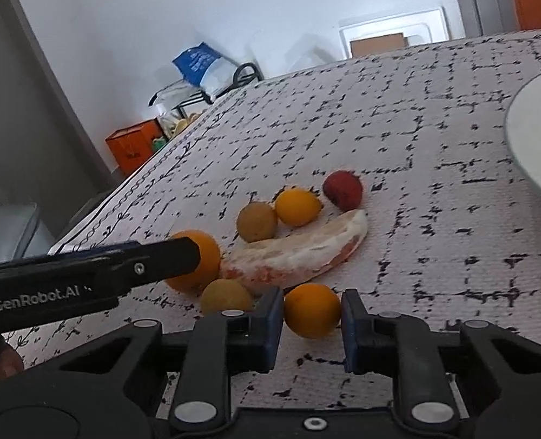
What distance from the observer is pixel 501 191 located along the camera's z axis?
0.195 meters

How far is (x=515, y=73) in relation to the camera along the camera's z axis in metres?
0.287

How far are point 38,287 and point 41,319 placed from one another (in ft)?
0.037

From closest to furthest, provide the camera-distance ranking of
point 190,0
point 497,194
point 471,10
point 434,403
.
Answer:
point 434,403
point 497,194
point 471,10
point 190,0

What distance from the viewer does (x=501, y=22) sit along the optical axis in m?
1.257

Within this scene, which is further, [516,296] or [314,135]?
[314,135]

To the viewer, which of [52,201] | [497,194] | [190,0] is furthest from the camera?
[52,201]

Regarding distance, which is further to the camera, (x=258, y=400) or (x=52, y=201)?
(x=52, y=201)

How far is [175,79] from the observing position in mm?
2158

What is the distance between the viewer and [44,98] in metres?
2.282

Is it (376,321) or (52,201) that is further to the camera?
(52,201)

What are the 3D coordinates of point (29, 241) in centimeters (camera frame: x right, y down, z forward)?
(-94.9, 9.6, 138.0)

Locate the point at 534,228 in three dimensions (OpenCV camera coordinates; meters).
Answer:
(0.127, 0.006, 0.165)

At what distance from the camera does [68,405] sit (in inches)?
2.22

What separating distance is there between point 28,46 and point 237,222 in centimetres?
268.3

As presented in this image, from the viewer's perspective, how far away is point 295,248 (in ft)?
0.677

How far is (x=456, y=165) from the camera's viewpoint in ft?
0.750

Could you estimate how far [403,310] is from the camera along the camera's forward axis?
0.554 feet

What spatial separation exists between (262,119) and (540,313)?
349 mm

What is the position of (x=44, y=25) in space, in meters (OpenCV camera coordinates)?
(-1.588, -1.279, 2.214)

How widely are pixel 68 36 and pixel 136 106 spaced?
0.711 m

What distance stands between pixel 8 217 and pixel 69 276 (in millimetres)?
1682

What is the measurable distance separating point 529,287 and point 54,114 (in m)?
2.800
